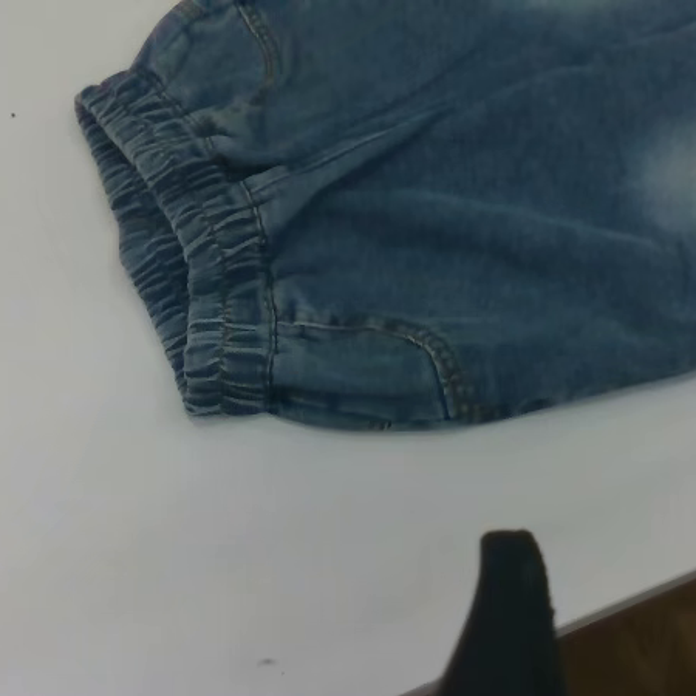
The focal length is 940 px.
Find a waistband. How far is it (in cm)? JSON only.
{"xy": [192, 243], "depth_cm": 48.8}
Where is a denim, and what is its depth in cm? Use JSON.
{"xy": [415, 212], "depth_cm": 49.1}
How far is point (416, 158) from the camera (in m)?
0.503
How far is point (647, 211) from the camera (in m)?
0.487
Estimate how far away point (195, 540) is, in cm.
44.5
